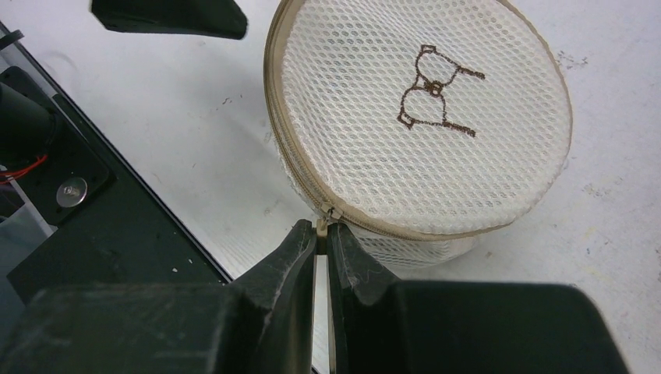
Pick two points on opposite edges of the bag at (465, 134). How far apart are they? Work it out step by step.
Actual size ≈ 14.5 cm
Edges: (274, 134), (570, 134)
Apparent size = 570 − 274 = 296 px
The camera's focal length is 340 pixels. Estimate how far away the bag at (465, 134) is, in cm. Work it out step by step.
Depth = focal length × actual size ÷ apparent size = 340 × 14.5 ÷ 296 = 16.7 cm
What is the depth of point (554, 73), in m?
0.174
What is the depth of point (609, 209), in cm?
26.5
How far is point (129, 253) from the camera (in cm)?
29.2
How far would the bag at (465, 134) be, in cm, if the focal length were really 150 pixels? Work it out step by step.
Depth = focal length × actual size ÷ apparent size = 150 × 14.5 ÷ 296 = 7.3 cm
